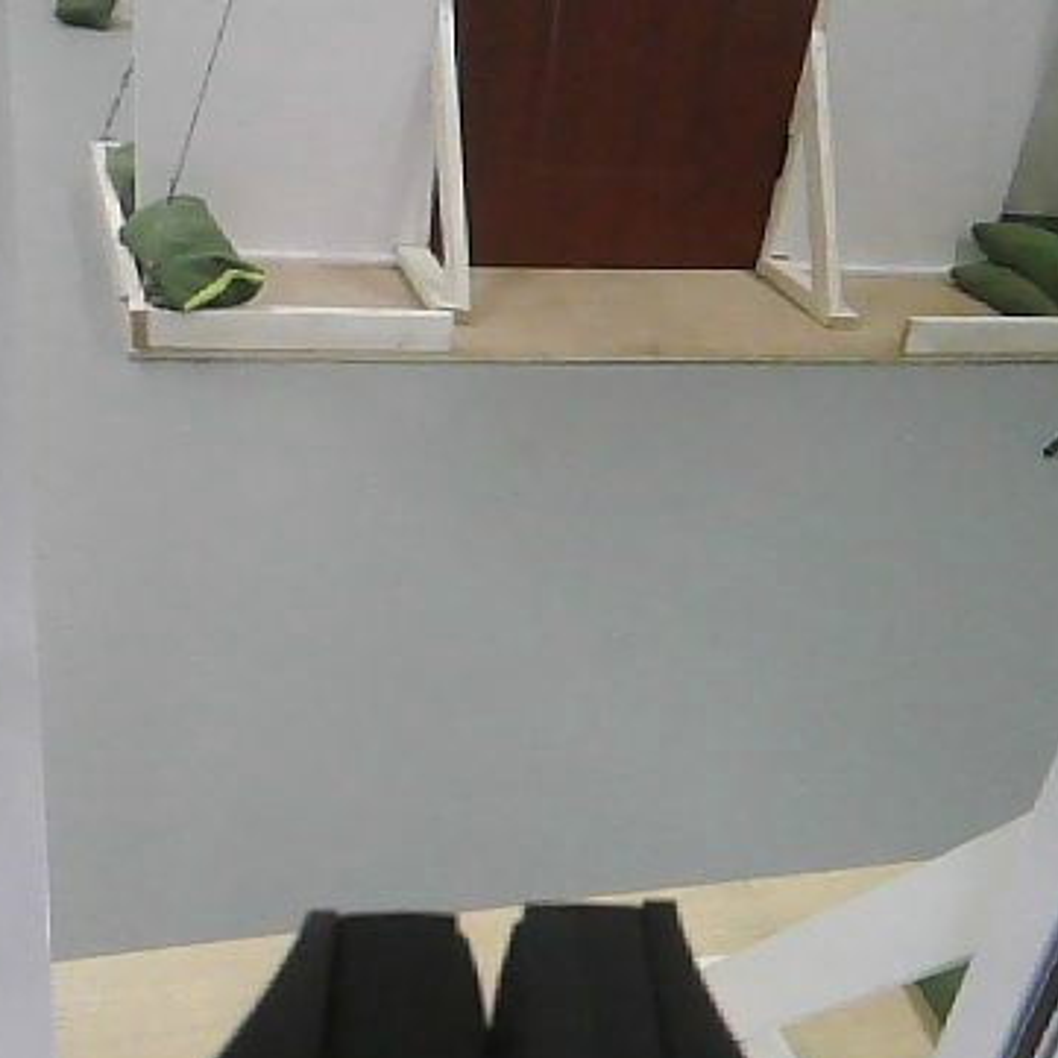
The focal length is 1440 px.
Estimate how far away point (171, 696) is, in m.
1.866
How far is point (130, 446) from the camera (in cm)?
246.1
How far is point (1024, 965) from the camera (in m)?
0.899
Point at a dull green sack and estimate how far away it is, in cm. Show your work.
Location: (177, 241)
Endpoints: (146, 295), (222, 230)
Size in pixels = √((222 − 146)² + (295 − 230)²) = 100 px
Physical size ≈ 20.5 cm
Distance from the camera = focal length × physical size ÷ size in pixels = 1440 × 20.5 ÷ 100 = 295.2 cm
